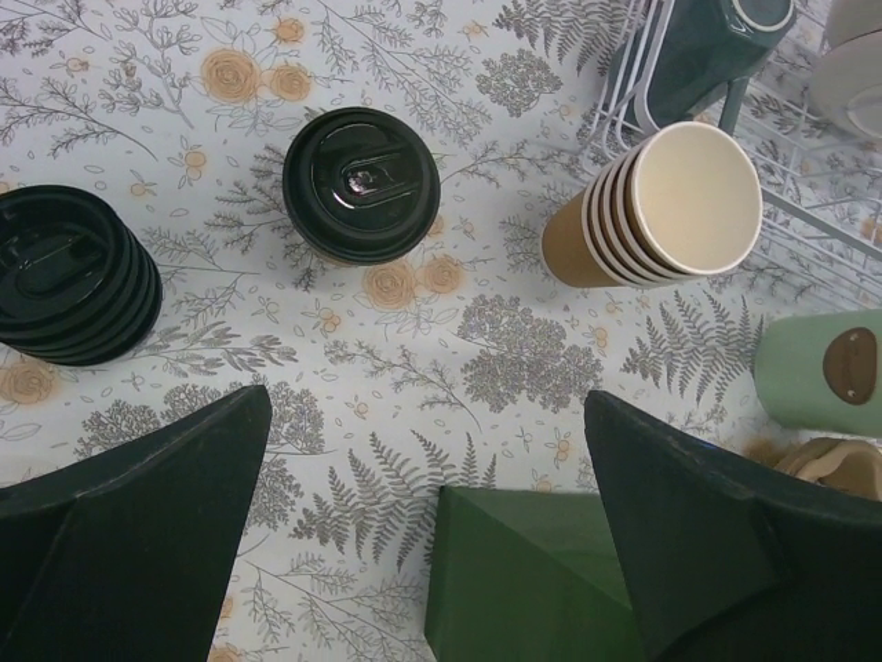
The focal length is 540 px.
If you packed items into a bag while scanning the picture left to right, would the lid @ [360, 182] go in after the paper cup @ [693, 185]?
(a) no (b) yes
(a)
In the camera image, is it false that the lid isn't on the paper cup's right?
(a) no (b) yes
(a)
